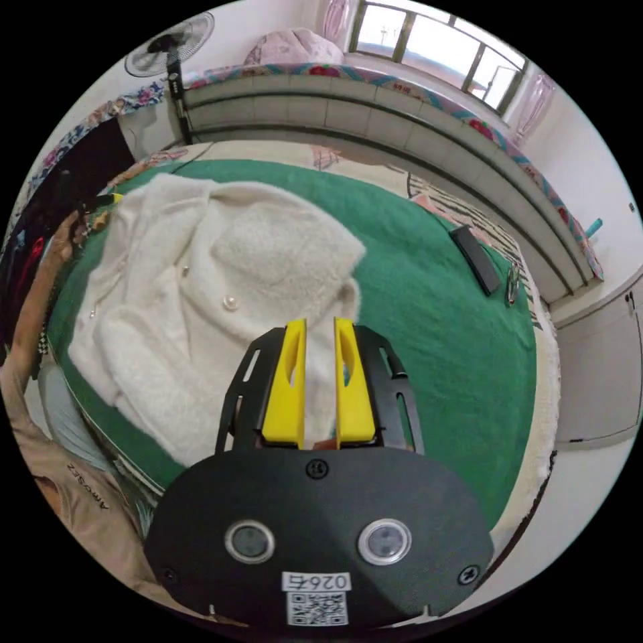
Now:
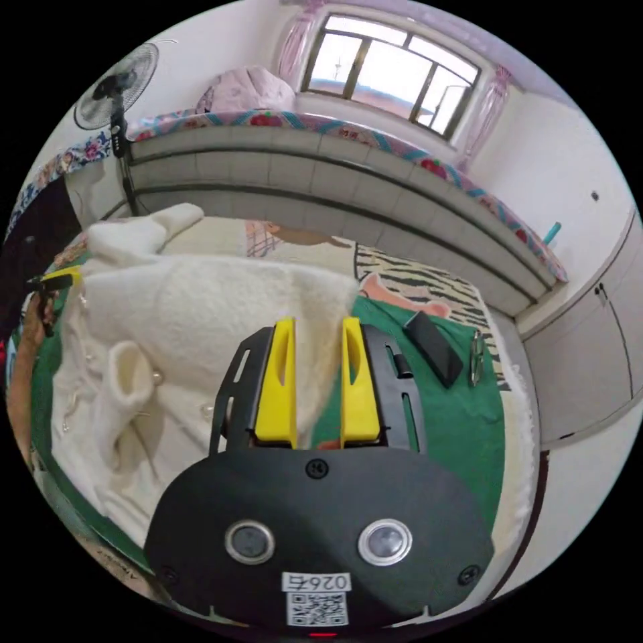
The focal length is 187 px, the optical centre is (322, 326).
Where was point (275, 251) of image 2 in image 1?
[338, 164]
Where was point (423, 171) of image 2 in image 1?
[472, 130]
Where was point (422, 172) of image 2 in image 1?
[471, 130]
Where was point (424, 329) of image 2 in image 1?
[467, 239]
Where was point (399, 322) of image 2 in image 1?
[446, 227]
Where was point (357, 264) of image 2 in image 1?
[410, 185]
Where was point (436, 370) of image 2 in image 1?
[477, 273]
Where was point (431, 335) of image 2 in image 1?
[473, 246]
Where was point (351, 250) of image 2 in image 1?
[404, 175]
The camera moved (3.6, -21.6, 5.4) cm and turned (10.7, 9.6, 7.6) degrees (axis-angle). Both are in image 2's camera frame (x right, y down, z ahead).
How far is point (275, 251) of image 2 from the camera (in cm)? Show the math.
Same point in image 1: (338, 164)
Lens distortion: too large to triangulate
Depth by eye ≈ 52.4 cm
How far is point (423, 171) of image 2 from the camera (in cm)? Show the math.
Same point in image 1: (472, 130)
Lens distortion: too large to triangulate
Depth by eye ≈ 70.4 cm
